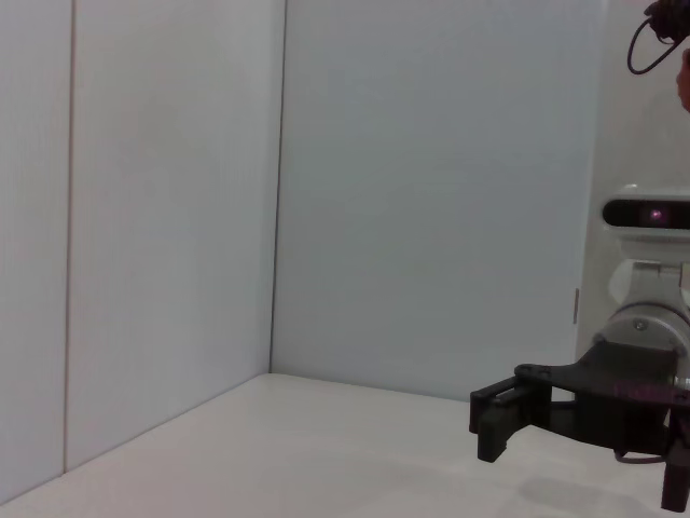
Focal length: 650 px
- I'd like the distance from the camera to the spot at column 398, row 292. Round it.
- 34 in.
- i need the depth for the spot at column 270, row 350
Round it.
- 36 in.
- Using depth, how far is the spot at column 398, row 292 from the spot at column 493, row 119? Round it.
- 10 in.
